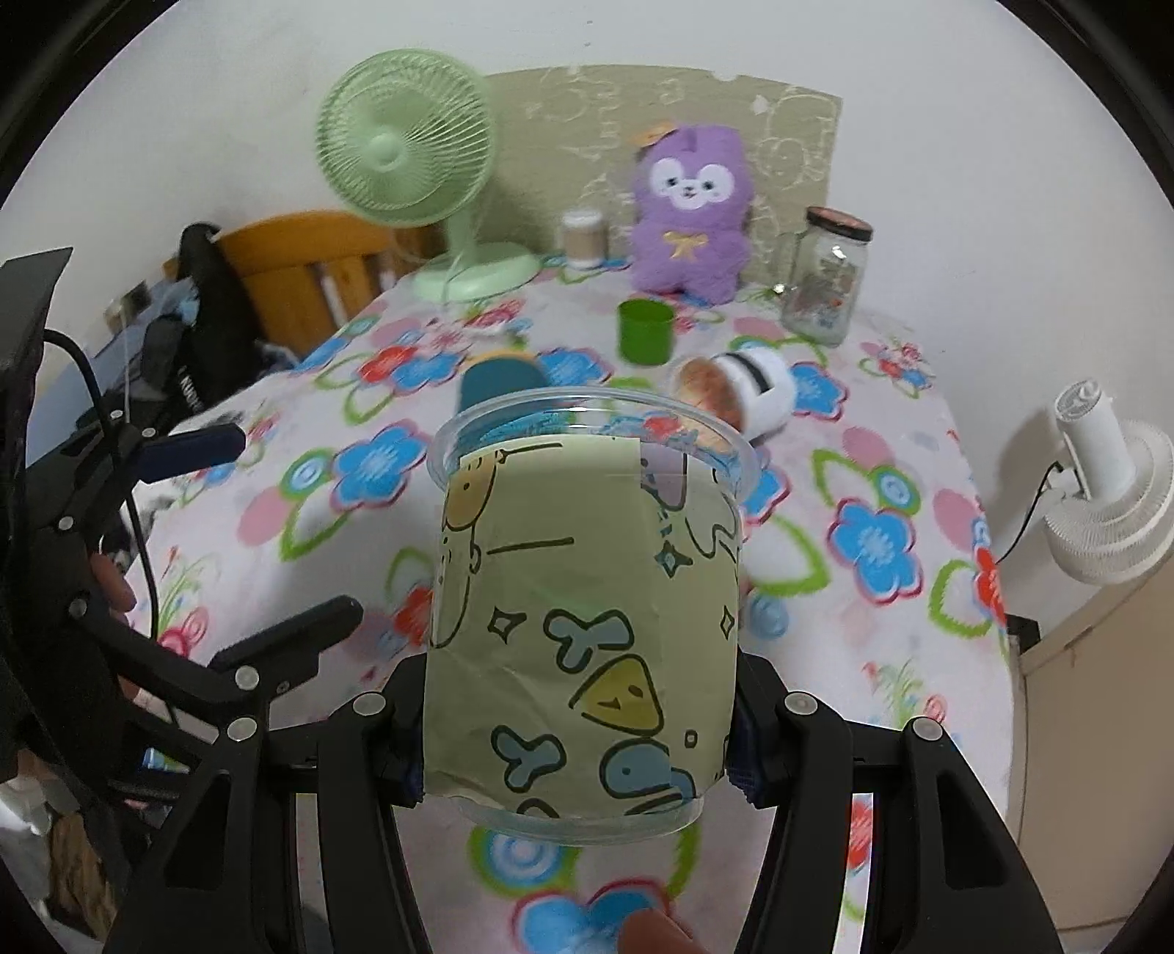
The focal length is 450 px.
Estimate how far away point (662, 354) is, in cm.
37.9
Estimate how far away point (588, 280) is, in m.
0.52
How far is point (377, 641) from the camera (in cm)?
23.3
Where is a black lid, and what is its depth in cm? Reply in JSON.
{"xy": [841, 223], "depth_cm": 31.4}
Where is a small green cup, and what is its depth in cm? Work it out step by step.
Position in the image: (646, 323)
Opposite edges: (619, 332), (673, 332)
Apparent size = 673 - 619 = 54 px
True size ≈ 4.6 cm
Depth = focal length × true size / apparent size = 450 × 4.6 / 54 = 38.3 cm
